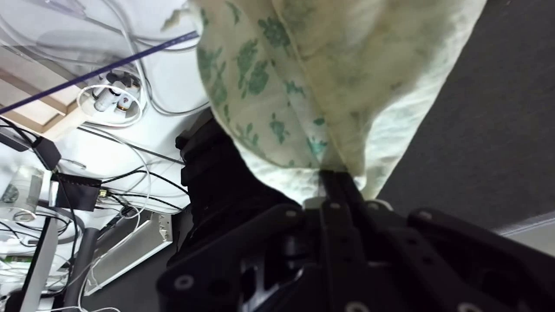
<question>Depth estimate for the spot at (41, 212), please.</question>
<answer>Close to 1.085 m.</answer>
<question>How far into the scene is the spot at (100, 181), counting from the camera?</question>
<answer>Depth: 1.010 m.</answer>
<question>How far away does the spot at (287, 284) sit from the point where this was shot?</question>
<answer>Close to 0.117 m.</answer>
